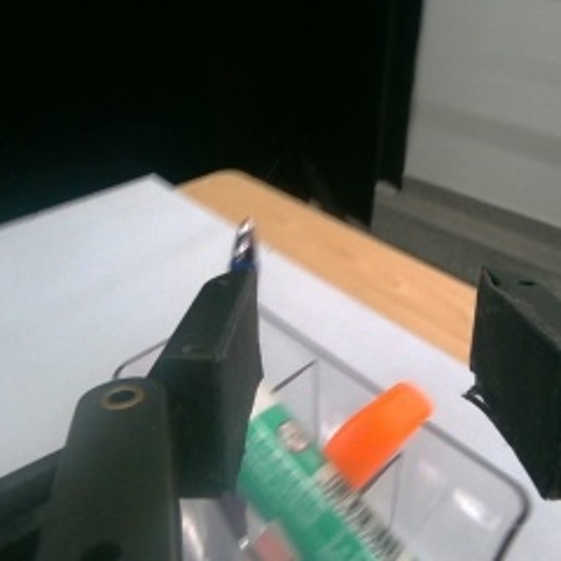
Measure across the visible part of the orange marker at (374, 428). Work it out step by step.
Physical span: about 1.7 cm
Opposite edges: (357, 411), (397, 451)
Span in the image = sqrt((397 - 357)^2 + (451 - 411)^2) = 57 px
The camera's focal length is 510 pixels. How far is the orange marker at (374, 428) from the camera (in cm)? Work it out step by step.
Depth = focal length * physical span / span in the image = 510 * 1.7 / 57 = 15.2 cm
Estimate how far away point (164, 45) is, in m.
1.199
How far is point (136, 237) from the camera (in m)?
0.441
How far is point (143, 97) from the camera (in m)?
1.206
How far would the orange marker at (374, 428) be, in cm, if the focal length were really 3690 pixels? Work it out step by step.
Depth = focal length * physical span / span in the image = 3690 * 1.7 / 57 = 110.1 cm
